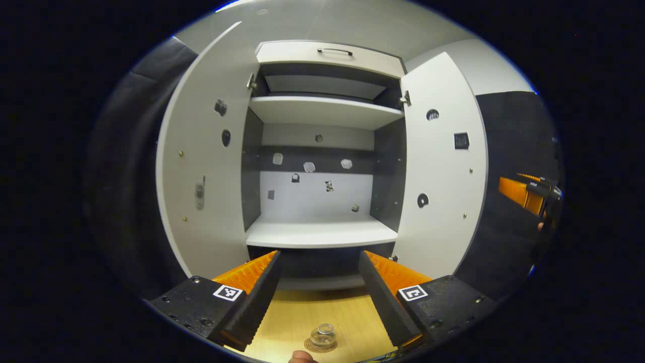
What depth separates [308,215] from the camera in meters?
0.659

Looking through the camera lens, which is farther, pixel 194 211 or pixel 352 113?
pixel 352 113

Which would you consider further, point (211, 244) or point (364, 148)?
point (364, 148)

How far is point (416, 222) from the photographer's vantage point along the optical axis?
13.58 inches

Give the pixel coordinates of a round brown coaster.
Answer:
(320, 350)

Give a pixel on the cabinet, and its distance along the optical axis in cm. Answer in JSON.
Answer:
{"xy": [322, 151], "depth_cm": 63.3}

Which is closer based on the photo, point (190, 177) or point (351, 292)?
point (190, 177)

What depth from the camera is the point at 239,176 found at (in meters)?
0.350

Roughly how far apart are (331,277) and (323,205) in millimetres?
327

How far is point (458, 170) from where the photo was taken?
23.0 cm

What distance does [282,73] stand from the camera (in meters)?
0.419

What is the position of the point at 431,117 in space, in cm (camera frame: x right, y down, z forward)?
(26.6, -18.4, 29.4)

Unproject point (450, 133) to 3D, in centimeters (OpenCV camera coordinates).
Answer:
(27.0, -12.1, 24.5)

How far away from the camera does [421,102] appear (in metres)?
0.318

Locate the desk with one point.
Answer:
[302,315]

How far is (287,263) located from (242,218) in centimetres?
29.2

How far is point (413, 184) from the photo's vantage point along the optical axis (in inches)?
14.89

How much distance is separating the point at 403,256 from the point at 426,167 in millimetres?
273

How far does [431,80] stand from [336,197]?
58.7 cm

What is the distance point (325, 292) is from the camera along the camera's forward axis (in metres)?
0.473
